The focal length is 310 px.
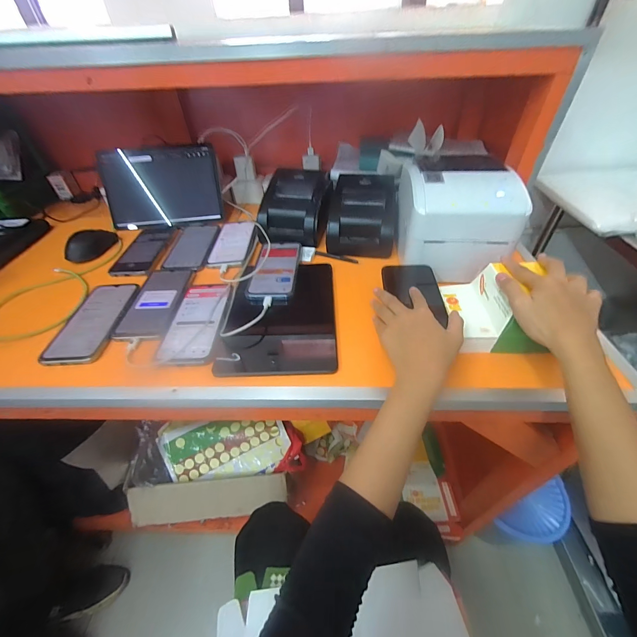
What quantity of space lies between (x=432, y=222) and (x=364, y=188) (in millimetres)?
209

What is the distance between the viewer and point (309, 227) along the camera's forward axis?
1.974 feet

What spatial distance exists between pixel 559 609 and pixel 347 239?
108.6 centimetres

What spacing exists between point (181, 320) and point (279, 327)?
0.722ft

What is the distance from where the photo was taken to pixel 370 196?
23.67 inches

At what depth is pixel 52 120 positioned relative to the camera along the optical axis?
2.508ft

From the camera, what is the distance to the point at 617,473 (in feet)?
0.896

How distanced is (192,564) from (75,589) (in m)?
0.296

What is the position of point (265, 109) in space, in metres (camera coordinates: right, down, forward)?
(-0.146, -0.576, 0.851)

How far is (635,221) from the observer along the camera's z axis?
24.20 inches

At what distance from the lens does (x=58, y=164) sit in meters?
0.813

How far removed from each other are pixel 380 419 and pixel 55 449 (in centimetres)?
75.8

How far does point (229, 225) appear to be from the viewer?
696 mm

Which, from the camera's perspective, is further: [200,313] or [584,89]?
[584,89]

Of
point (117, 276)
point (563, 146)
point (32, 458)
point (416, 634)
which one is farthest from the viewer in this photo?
point (563, 146)

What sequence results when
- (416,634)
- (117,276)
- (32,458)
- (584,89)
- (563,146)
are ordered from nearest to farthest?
1. (416,634)
2. (117,276)
3. (32,458)
4. (584,89)
5. (563,146)

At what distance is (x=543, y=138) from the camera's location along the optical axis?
51.9 centimetres

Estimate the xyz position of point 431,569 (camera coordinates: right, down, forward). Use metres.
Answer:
(0.163, 0.360, 0.442)

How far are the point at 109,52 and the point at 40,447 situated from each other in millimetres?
753

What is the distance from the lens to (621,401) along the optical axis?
0.973ft

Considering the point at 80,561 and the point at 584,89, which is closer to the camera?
the point at 584,89

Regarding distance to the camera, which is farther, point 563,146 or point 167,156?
point 563,146

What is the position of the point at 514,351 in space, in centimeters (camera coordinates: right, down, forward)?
(26.0, 4.4, 40.9)
